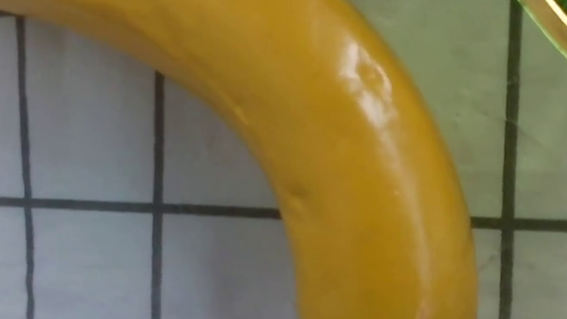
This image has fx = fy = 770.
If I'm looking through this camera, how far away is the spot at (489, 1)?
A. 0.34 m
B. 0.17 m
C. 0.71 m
B
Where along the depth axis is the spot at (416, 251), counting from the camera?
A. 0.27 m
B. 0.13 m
B
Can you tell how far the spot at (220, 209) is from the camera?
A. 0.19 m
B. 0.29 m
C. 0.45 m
A
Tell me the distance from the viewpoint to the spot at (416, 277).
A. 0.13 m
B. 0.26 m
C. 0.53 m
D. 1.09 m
A
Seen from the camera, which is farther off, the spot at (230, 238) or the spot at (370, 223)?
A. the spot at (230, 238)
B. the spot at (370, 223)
A
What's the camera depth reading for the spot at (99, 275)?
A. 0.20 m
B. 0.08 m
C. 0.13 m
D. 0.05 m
A
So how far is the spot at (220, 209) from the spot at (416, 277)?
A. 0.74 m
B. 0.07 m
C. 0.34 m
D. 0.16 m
B
